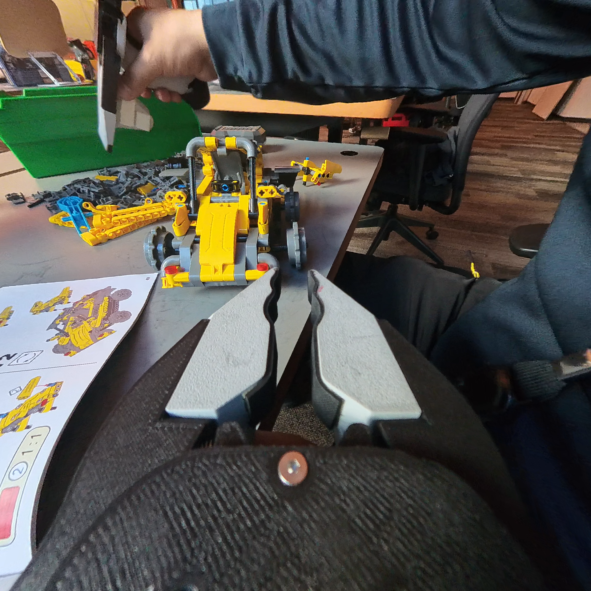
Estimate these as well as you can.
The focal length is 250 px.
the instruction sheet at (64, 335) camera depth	16 centimeters
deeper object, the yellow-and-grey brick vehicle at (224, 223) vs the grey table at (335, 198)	the grey table
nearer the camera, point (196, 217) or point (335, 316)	point (335, 316)
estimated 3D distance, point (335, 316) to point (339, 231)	20 centimeters
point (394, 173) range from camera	100 centimeters
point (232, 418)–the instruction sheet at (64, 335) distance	16 centimeters
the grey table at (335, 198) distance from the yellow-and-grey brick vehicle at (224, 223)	20 centimeters
